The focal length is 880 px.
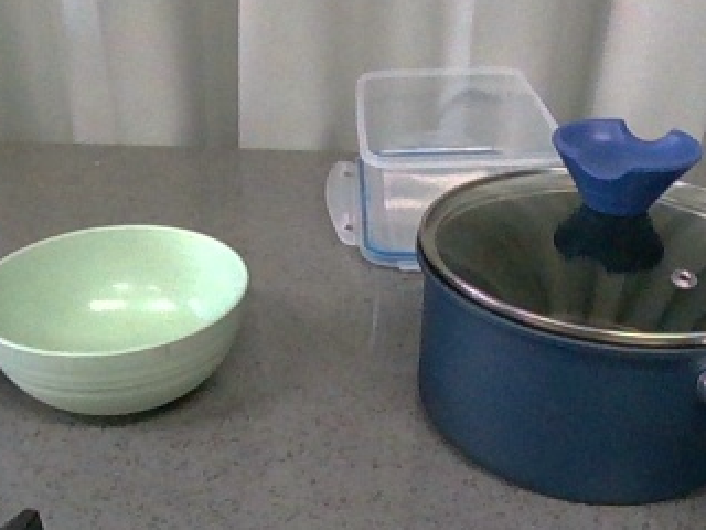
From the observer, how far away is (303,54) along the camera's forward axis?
2.436ft

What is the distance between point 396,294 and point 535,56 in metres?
0.29

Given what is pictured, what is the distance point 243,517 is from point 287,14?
1.561 ft

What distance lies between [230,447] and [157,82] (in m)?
0.44

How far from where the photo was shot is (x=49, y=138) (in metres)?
0.80

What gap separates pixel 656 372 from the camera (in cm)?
34.1

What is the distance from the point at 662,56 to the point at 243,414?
480mm

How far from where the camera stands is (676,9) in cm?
70.4

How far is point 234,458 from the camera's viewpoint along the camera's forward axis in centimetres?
40.1

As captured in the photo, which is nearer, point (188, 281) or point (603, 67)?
point (188, 281)

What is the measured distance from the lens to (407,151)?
0.76 m

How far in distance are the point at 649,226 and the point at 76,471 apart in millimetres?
282

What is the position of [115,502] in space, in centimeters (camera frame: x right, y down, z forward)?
(-10.4, 10.4, 37.3)

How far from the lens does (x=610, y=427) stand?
35.6cm

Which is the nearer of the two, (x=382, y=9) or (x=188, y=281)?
(x=188, y=281)

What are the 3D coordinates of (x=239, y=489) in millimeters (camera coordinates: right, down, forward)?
(-50, 99, 382)

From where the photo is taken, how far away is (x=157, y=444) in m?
0.41

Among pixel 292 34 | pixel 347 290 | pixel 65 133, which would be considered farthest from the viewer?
pixel 65 133

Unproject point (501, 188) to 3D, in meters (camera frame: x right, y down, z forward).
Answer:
(0.075, -0.038, 0.452)

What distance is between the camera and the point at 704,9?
2.312ft

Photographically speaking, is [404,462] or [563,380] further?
[404,462]

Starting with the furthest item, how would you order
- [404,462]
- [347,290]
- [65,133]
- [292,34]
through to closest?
[65,133], [292,34], [347,290], [404,462]

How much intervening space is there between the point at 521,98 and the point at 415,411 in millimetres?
361
